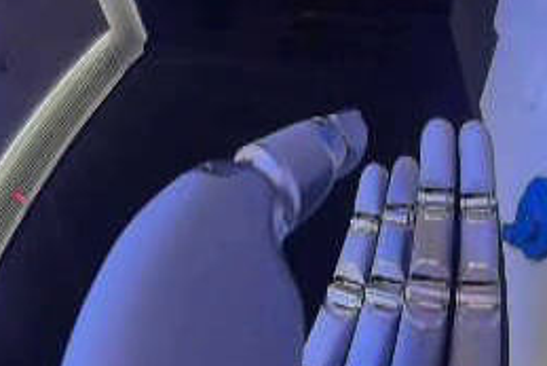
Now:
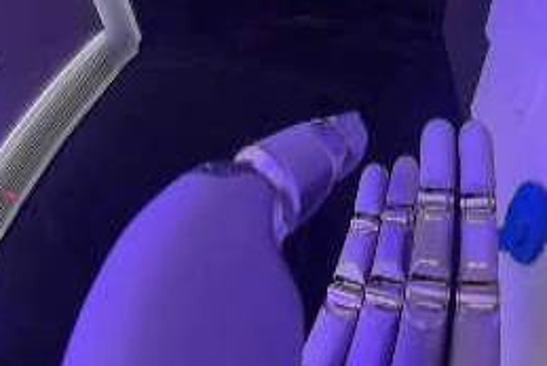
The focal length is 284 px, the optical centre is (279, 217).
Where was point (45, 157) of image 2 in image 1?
[52, 158]
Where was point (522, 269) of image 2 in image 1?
[532, 266]
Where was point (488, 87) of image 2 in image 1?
[497, 82]
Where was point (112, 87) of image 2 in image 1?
[119, 87]
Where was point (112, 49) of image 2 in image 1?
[119, 49]
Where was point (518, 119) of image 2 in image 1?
[528, 114]
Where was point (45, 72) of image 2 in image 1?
[51, 74]
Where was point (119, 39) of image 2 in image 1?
[125, 38]
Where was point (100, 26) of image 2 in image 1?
[106, 26]
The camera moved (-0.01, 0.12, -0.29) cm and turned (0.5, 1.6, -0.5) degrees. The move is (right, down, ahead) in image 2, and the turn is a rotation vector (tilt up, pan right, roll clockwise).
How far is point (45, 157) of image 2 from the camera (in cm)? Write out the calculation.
In image 1: (52, 158)
Lens distortion: too large to triangulate
Estimated depth ≈ 123.1 cm
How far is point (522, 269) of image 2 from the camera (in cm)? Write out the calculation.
In image 1: (532, 266)
Lens distortion: too large to triangulate
Estimated depth ≈ 20.5 cm
